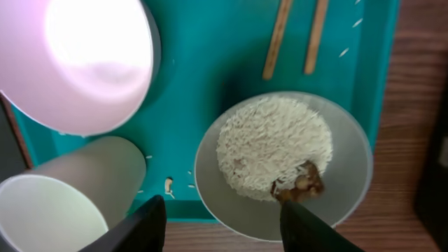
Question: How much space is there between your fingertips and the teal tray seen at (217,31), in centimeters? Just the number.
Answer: 13.1

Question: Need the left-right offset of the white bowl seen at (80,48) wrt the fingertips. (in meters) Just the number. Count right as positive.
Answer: -0.115

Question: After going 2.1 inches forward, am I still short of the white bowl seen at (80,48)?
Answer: Yes.

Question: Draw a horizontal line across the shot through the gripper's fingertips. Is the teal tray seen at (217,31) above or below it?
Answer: Above.

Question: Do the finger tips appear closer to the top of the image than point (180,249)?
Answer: Yes.

